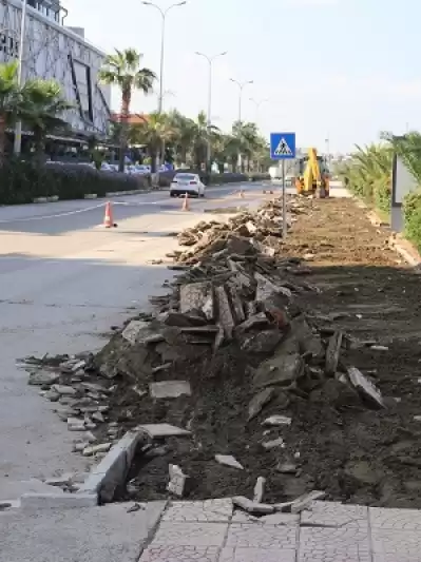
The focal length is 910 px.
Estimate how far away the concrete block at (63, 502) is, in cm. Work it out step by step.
Endpoints: (19, 501), (97, 500)
True size ≈ 40.8 cm
Size in pixels = √((97 − 19)² + (501 − 500)²) = 78 px
Depth = focal length × true size / size in pixels = 910 × 40.8 / 78 = 476.0 cm
